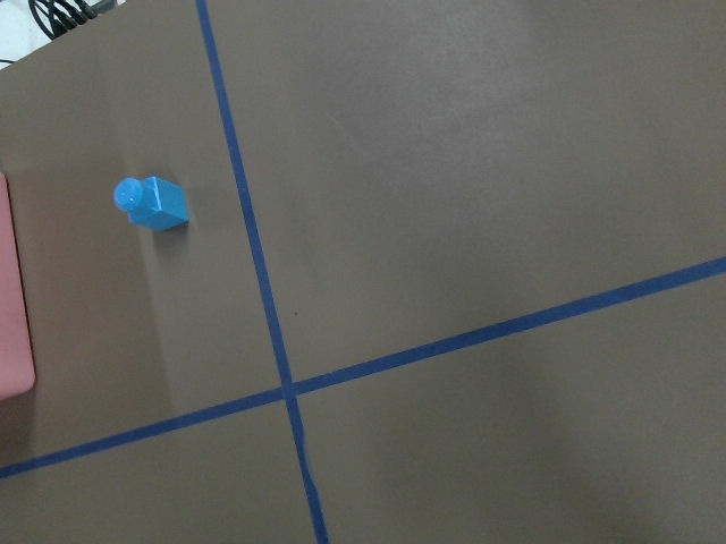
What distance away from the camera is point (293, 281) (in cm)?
42.1

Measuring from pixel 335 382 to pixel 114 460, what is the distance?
0.694 feet

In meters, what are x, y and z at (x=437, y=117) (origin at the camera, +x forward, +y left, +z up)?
(0.404, -0.056, 0.118)

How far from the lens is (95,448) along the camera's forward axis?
1.492ft

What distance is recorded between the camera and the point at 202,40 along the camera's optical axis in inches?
18.72

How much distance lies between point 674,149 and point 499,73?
13.3 cm

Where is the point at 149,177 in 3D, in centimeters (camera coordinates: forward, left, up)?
(47.4, 19.4, 8.4)

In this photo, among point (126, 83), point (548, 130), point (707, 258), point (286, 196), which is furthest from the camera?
point (126, 83)

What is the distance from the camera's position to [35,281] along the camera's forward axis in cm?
49.6

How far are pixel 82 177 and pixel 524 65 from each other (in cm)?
40.5

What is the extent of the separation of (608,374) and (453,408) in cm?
10.6

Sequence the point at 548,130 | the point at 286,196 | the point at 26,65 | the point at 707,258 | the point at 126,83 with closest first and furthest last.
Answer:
the point at 707,258 < the point at 548,130 < the point at 286,196 < the point at 126,83 < the point at 26,65

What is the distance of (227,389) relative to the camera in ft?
1.397

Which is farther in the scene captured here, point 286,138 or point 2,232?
point 2,232

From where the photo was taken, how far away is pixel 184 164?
0.464 metres

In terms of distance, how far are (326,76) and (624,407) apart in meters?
0.335

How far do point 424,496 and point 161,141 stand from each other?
37.3cm

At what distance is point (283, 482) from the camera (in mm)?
403

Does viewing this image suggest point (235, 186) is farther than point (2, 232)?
No

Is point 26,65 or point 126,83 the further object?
point 26,65

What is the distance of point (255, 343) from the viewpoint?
42.4 centimetres

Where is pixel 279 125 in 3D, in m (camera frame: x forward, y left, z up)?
(0.442, 0.071, 0.122)

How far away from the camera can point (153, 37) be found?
0.492m
